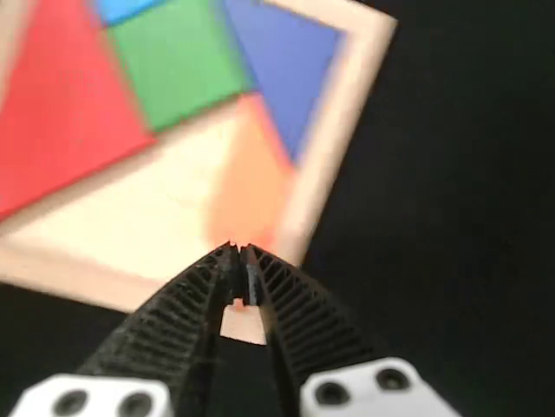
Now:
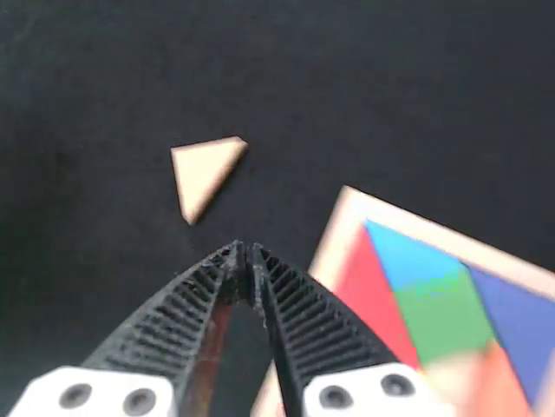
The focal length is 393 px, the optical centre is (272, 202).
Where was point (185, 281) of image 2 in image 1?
on the gripper
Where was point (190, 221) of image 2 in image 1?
out of view
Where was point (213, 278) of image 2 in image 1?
on the gripper
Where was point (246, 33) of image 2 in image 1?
out of view
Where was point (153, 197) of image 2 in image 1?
out of view
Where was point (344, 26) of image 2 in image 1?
out of view
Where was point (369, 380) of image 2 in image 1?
on the gripper
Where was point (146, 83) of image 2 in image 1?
out of view
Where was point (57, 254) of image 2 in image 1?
out of view
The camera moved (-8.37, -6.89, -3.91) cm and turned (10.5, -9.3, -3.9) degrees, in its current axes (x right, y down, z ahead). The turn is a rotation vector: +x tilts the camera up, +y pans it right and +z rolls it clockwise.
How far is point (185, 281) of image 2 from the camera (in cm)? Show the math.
In image 1: it moves with the camera, so can't triangulate
Depth ≈ 10.9 cm
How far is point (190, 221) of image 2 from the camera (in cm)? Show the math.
In image 1: out of view, so can't triangulate
Depth ≈ 19.9 cm
